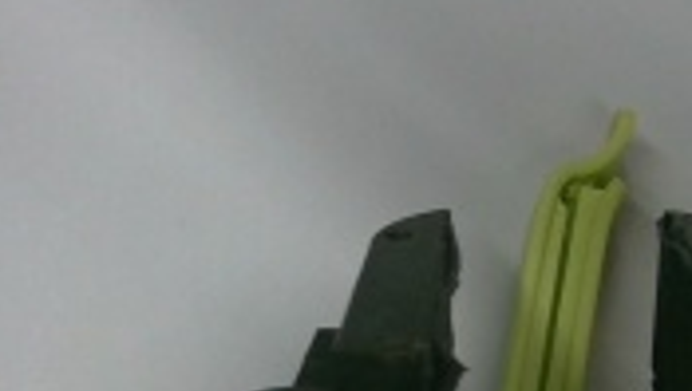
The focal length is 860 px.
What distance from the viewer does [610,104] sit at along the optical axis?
13.4cm

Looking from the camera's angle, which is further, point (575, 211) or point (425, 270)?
point (575, 211)

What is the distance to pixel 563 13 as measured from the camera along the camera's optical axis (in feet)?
0.463

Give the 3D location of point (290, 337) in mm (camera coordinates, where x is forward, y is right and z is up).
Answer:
(125, -7, -20)

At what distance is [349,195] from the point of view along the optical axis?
0.133 meters

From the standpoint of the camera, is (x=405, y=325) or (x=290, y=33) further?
(x=290, y=33)

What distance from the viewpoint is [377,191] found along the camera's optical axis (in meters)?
0.133

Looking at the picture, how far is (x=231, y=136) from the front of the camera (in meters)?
0.139

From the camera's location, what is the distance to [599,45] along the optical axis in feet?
0.453

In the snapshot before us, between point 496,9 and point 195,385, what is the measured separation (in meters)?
0.076

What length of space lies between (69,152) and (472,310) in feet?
0.219

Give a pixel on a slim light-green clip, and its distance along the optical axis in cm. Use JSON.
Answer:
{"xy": [547, 389], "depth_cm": 11.0}

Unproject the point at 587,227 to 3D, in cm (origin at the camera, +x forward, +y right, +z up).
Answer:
(11.6, 3.4, -0.4)

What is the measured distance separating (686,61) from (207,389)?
9.0 centimetres

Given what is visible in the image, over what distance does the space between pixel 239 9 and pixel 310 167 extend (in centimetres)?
3.1

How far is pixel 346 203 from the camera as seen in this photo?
132mm

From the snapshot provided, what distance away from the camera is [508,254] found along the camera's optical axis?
0.126 meters

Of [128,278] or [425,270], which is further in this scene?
[128,278]
